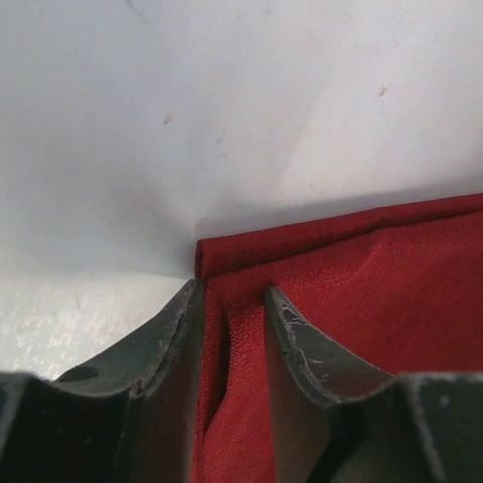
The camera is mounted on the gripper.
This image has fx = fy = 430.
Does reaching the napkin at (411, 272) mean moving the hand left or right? right
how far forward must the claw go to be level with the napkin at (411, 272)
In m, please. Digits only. 0.036
